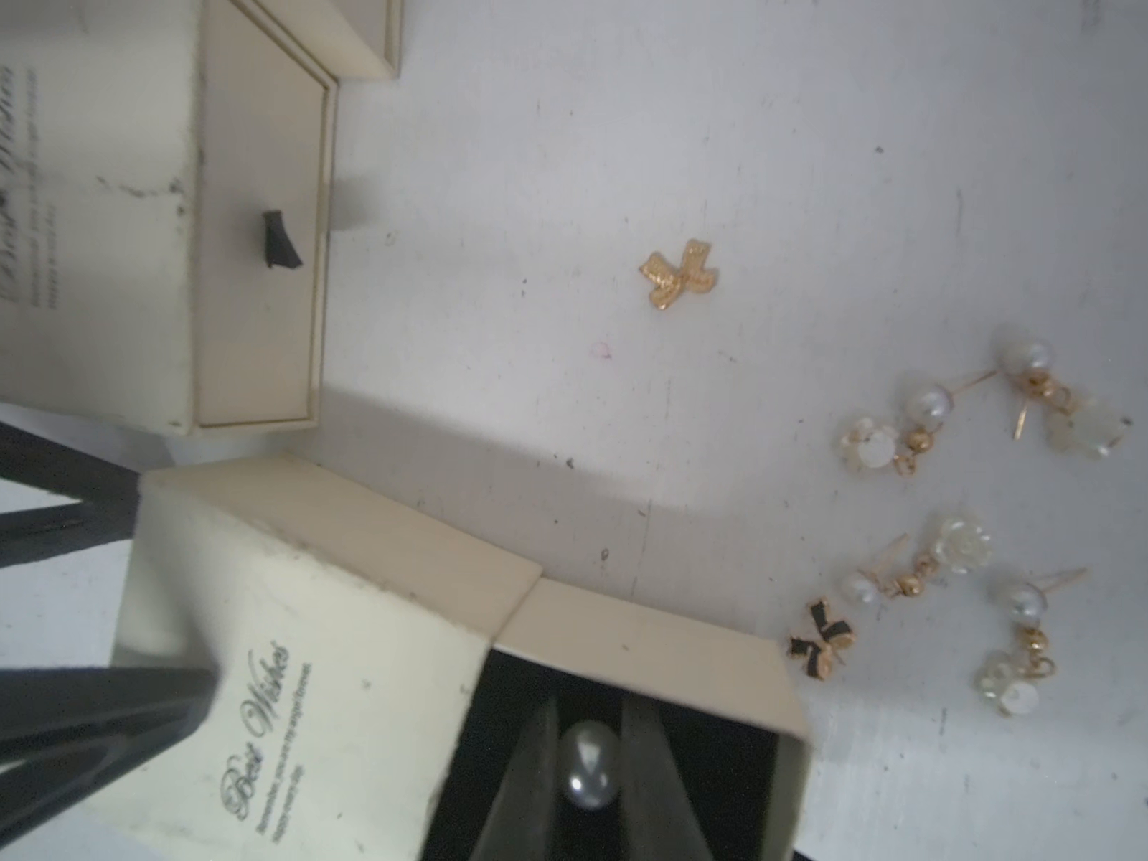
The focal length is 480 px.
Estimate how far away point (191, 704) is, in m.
0.10
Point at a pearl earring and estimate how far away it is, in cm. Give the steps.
Pixel: (1088, 425)
Edge pixels: (998, 362), (1103, 456)
Span in pixels = sqrt((1103 - 998)^2 + (456 - 362)^2) = 141 px
Actual span: about 2.8 cm
Distance = focal length * actual span / span in pixels = 480 * 2.8 / 141 = 9.5 cm
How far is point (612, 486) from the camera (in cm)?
11.6
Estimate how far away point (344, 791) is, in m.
0.09
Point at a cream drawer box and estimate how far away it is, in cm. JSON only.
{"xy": [89, 141], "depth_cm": 9.3}
